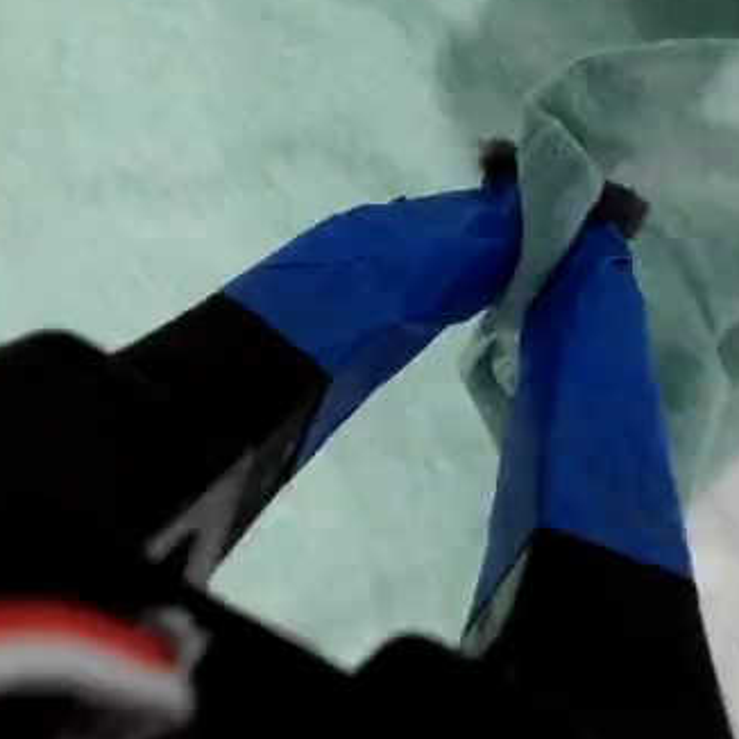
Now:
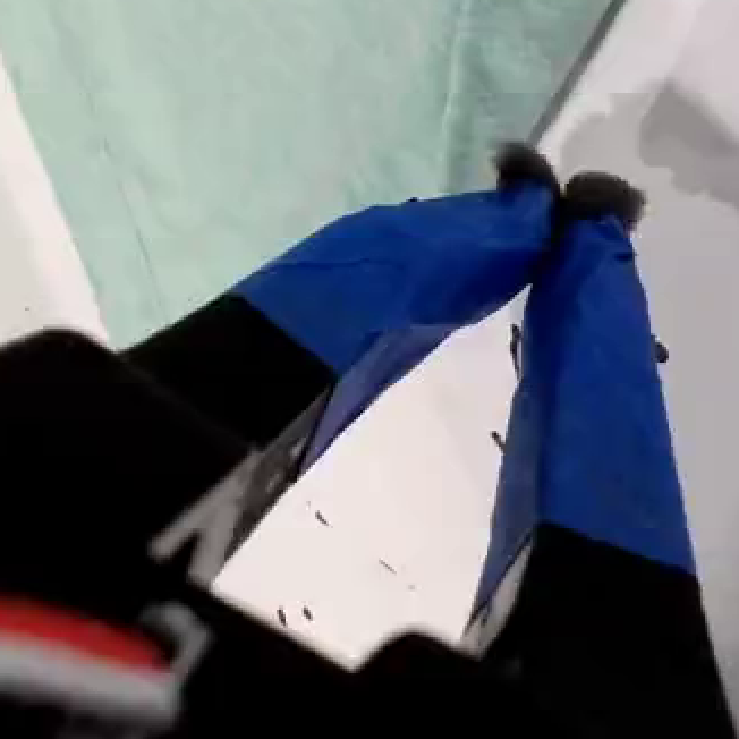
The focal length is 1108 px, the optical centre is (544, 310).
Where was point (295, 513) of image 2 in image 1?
hidden
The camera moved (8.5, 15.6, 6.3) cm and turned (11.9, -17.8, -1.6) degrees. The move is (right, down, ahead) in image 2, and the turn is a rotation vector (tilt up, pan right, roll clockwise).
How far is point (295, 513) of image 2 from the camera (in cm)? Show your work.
In image 1: hidden, so can't triangulate
Depth ≈ 29.4 cm
